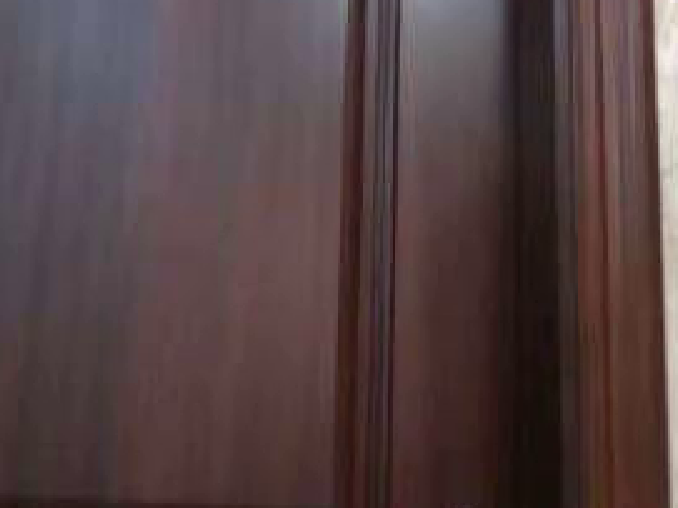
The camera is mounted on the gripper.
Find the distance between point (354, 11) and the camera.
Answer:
77.4 cm.
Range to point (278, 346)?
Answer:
69.3 cm.
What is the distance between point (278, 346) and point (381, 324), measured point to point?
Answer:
8.9 cm.
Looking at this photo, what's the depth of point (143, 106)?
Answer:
74.0 cm.
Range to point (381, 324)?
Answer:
70.2 cm.
